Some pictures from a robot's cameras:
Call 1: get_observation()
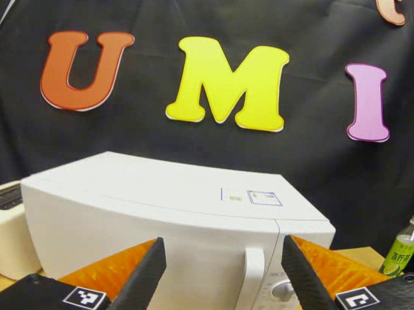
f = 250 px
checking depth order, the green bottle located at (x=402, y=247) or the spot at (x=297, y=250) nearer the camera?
The spot at (x=297, y=250).

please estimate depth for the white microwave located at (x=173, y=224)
~231 mm.

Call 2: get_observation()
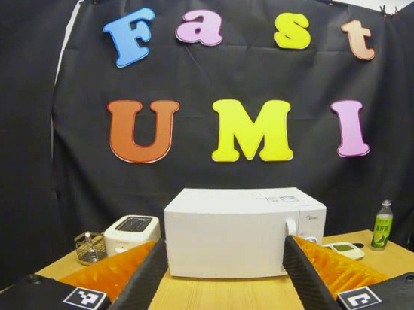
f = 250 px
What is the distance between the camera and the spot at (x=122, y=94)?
~960 mm.

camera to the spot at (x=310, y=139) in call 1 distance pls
~635 mm.

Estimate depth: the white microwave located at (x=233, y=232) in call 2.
~535 mm.

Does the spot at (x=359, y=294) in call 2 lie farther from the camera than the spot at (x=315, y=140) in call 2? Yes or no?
No.

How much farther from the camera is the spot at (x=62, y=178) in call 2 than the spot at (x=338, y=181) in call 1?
281 mm.

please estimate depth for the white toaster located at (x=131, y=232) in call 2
~577 mm.

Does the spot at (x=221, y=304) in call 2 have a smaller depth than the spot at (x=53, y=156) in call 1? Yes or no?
Yes.

